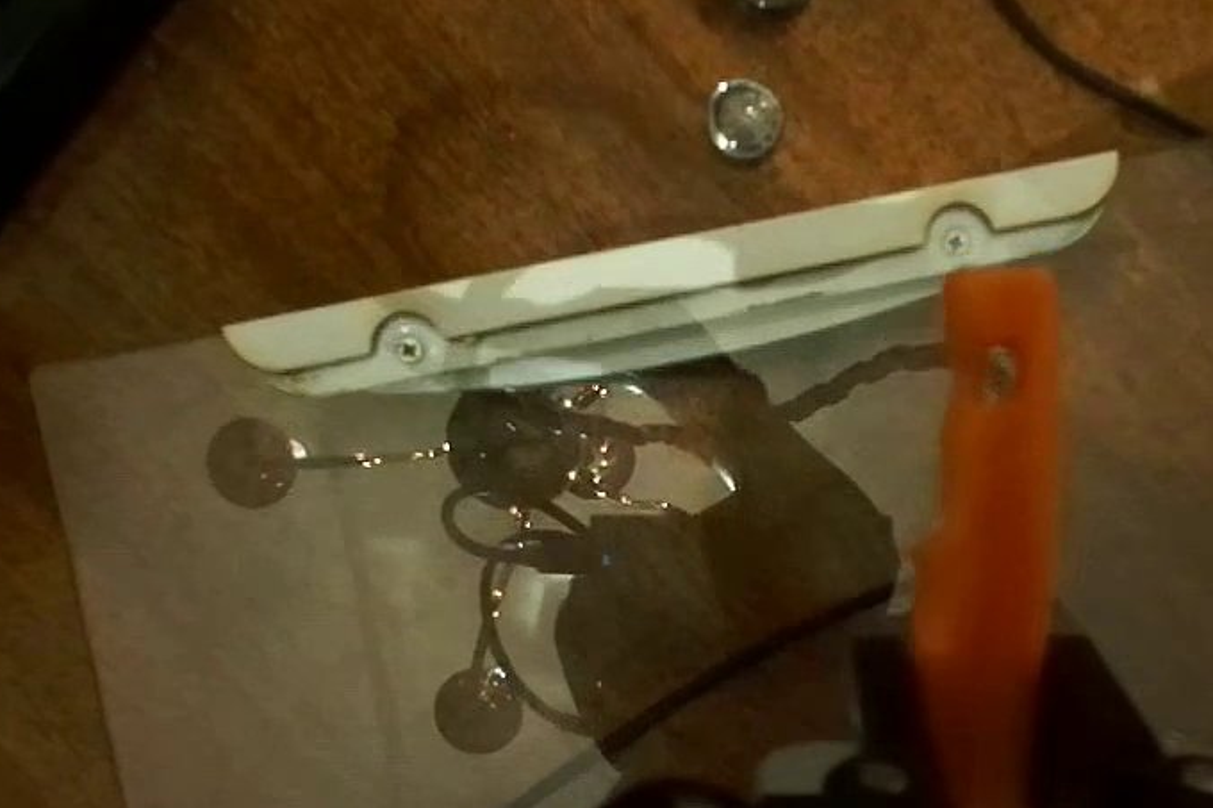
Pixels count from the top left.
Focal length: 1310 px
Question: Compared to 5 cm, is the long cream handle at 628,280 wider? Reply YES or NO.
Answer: NO

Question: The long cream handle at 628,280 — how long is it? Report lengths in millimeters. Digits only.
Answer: 182

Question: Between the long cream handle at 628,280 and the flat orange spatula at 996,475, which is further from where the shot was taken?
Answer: long cream handle

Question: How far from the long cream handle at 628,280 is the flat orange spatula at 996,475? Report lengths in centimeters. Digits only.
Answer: 15.0

